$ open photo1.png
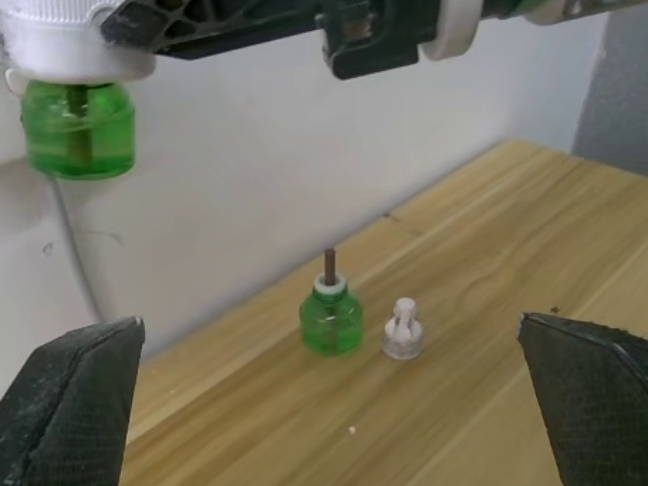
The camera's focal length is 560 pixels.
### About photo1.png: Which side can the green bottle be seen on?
Left.

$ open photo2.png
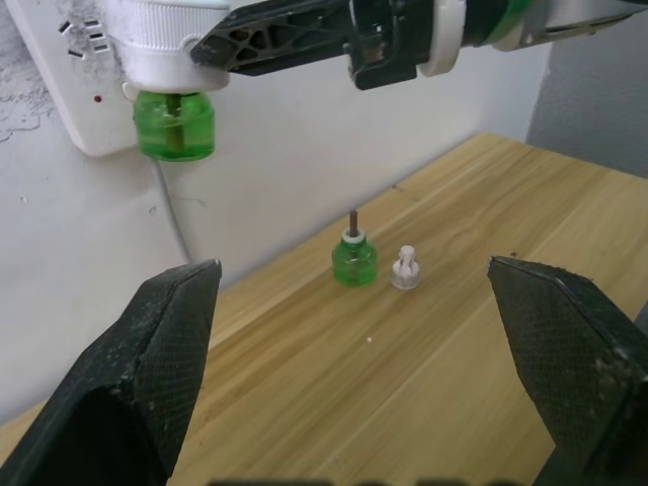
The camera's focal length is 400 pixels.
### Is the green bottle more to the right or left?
Left.

